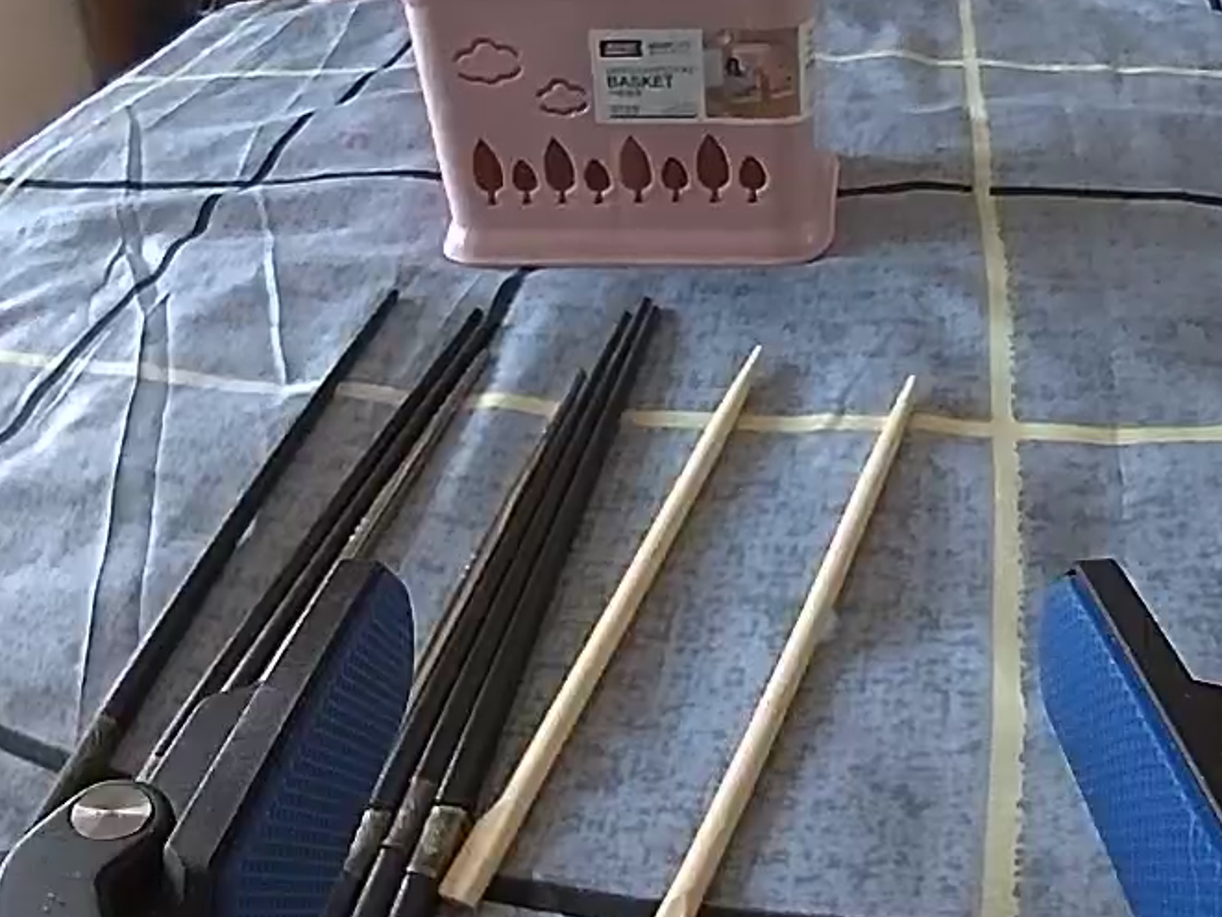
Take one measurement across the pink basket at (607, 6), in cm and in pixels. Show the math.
Actual span ≈ 14.1 cm
Opposite edges: (416, 63), (809, 45)
Span in the image = √((809 - 416)² + (63 - 45)²) = 393 px
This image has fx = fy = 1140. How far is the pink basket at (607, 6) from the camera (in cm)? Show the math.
Depth = focal length · actual span / span in the image = 1140 · 14.1 / 393 = 40.9 cm
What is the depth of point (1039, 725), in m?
0.226
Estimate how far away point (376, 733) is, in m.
0.103
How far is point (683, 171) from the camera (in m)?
0.408
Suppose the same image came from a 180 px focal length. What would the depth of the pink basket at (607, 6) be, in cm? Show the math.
Depth = focal length · actual span / span in the image = 180 · 14.1 / 393 = 6.5 cm
